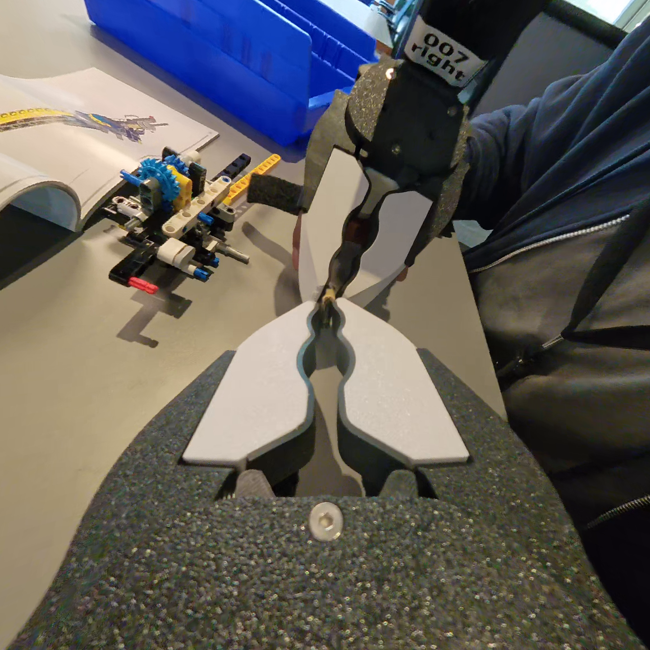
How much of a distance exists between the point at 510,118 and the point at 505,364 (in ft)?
0.96

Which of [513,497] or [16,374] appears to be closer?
[513,497]

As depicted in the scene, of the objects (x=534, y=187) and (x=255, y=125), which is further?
(x=255, y=125)

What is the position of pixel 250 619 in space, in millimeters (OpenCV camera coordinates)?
(-10, 40, 40)

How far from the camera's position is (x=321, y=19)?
39.6 cm

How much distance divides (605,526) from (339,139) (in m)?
0.29

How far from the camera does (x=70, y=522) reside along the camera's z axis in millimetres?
113

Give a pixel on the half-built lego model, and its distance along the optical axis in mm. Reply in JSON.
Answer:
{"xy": [178, 218], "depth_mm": 169}

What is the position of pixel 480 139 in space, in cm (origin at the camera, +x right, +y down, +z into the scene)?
(17.3, -20.7, 32.1)

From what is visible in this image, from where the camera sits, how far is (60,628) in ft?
0.14

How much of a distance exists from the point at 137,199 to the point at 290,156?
19.7cm

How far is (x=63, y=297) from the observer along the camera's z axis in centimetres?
15.8

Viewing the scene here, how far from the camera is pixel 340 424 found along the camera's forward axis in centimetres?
7.4

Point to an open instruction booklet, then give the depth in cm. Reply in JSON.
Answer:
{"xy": [58, 140], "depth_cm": 19.5}

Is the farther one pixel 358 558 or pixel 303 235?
pixel 303 235

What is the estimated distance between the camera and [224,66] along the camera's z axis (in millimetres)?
306

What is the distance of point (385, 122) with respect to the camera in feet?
0.52

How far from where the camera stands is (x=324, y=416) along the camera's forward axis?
175 millimetres
